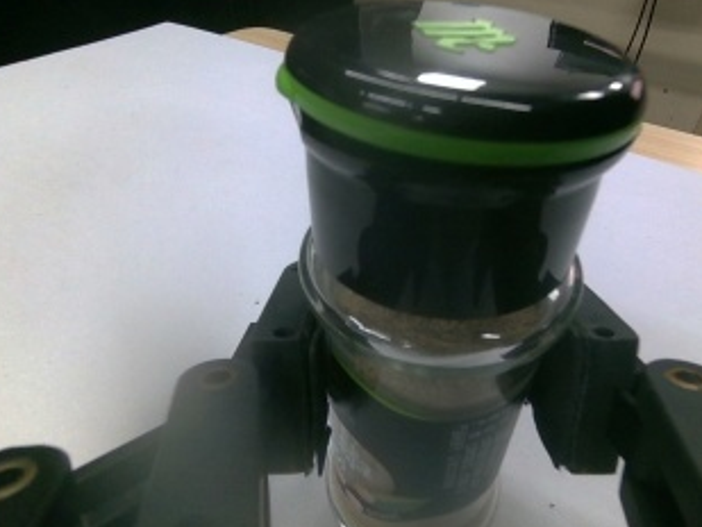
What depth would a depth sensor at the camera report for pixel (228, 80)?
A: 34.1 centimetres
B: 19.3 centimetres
A
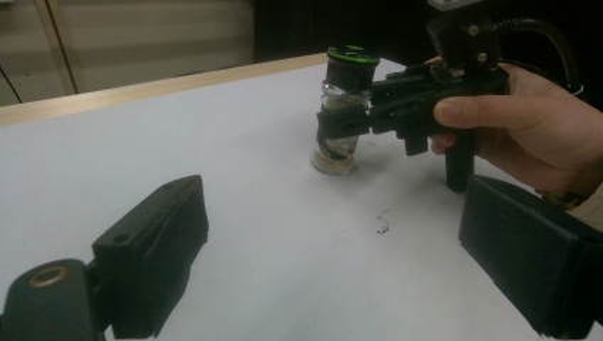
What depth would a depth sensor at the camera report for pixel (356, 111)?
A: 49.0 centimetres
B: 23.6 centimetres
B
